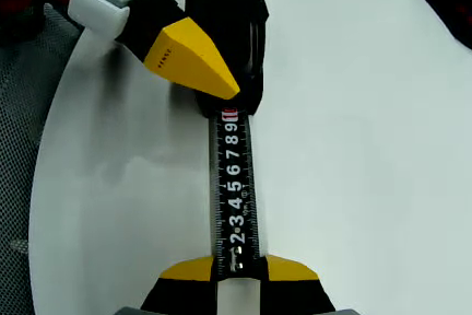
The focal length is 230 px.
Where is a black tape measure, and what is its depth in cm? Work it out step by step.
Location: (235, 224)
Opposite edges: (214, 194), (253, 192)
Apparent size = √((253 − 214)² + (194 − 192)²) = 39 px
True size ≈ 2.1 cm
Depth = focal length × true size ÷ apparent size = 230 × 2.1 ÷ 39 = 12.4 cm
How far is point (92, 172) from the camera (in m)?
0.148
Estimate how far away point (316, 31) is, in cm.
20.0
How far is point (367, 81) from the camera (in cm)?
17.7
